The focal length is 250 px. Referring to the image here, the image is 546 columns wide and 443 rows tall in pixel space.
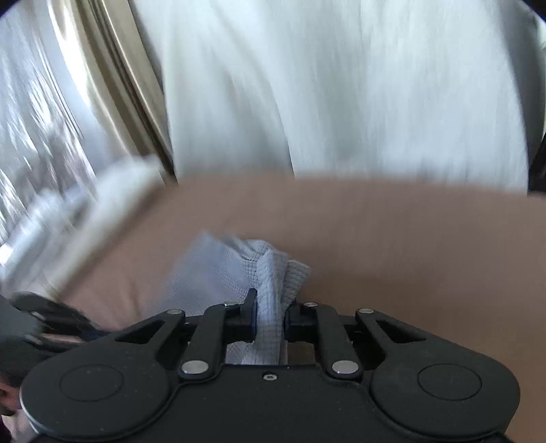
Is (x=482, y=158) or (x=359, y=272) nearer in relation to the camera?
(x=359, y=272)

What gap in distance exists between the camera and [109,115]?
74.3 centimetres

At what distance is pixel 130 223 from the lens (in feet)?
1.19

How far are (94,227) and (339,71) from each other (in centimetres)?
50.0

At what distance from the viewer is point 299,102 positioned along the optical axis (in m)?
0.43

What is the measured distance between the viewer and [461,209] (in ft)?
0.62

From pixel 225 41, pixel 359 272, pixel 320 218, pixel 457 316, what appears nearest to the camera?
pixel 457 316

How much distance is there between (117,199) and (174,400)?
394 mm

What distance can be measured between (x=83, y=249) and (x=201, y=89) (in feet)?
1.49

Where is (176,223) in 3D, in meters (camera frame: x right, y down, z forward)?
(-0.119, -0.016, 0.315)

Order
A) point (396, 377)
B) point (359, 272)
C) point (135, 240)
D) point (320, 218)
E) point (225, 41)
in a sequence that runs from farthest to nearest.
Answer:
point (225, 41) > point (135, 240) > point (320, 218) > point (359, 272) > point (396, 377)

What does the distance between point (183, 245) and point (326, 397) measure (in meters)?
0.25

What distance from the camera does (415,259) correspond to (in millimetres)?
175

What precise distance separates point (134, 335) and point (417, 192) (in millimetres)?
258

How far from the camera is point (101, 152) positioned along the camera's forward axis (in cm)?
88.2

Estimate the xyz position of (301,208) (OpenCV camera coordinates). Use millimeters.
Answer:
(32, -27, 260)

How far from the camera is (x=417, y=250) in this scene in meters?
0.18

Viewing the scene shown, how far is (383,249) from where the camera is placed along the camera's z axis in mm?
192

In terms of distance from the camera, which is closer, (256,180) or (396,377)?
(396,377)

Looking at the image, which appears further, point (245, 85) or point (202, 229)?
point (245, 85)

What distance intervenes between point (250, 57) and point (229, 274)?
0.45m

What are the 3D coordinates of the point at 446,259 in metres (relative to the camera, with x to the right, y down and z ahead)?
(0.138, 0.019, 0.164)

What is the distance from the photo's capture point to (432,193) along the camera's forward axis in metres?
0.22
